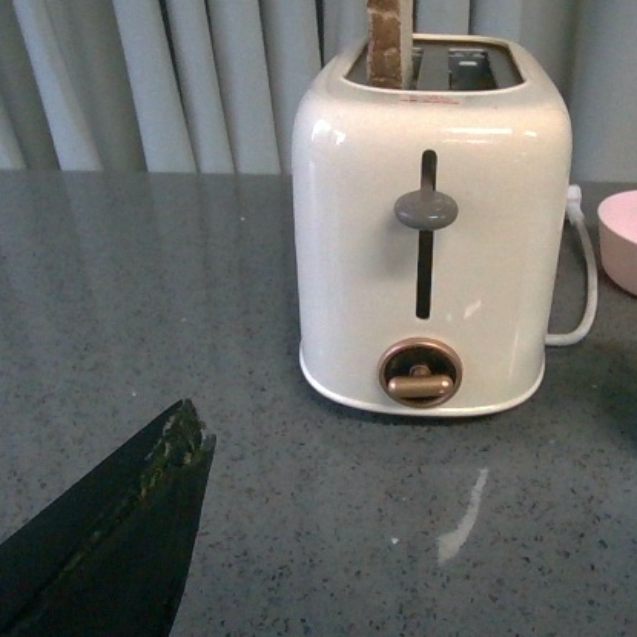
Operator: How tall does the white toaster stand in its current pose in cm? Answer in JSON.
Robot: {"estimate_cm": 16.2}
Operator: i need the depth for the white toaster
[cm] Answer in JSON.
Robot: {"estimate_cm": 22.7}
